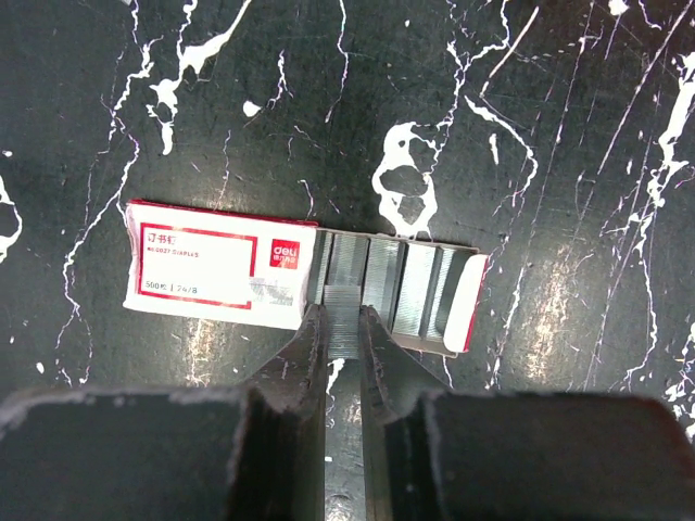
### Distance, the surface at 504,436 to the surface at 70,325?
About 183 millimetres.

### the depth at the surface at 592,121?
About 157 millimetres.

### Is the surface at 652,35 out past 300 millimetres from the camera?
Nope.

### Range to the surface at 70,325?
About 167 millimetres.

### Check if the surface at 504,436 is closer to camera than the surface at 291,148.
Yep.

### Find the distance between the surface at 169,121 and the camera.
About 155 millimetres.

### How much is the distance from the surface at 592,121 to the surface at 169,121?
About 157 millimetres.

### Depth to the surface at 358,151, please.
About 158 millimetres.

